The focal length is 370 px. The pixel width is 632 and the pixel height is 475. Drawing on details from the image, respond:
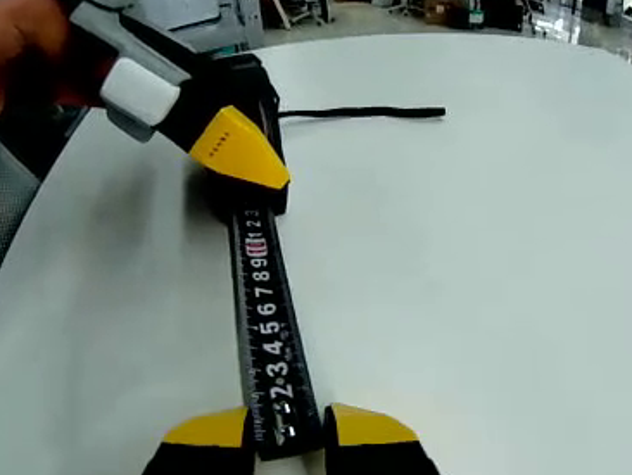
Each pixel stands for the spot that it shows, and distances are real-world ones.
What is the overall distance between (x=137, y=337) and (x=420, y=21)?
5.087 m

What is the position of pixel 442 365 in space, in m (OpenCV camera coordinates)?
(0.054, 0.054, 0.142)

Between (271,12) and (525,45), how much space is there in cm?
426.8

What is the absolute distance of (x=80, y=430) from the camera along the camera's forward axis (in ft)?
0.397

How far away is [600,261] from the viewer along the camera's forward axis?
172 millimetres

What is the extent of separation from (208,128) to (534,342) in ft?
0.594

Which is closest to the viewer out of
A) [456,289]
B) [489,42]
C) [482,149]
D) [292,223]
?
[456,289]

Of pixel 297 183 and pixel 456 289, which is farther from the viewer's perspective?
pixel 297 183

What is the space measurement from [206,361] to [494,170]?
22.5 cm

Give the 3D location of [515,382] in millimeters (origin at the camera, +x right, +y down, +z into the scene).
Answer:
(86, 61, 131)

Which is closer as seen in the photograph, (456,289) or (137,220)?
(456,289)

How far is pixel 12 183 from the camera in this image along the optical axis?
0.256 metres

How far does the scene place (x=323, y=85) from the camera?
0.373 m

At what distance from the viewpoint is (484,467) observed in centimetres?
10.7

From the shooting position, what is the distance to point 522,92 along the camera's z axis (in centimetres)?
35.8

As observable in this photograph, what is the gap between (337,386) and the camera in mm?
139

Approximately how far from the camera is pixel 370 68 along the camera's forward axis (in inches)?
16.19

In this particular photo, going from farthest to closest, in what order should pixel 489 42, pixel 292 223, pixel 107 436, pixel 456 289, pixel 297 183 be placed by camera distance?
pixel 489 42 → pixel 297 183 → pixel 292 223 → pixel 456 289 → pixel 107 436

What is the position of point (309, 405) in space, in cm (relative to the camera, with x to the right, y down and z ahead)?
(-0.2, 5.8, 11.7)

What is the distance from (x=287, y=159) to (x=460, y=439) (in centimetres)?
21.3

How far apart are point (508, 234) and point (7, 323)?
0.310m

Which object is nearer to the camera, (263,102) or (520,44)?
(263,102)

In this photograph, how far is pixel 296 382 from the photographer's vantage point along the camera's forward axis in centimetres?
12.3
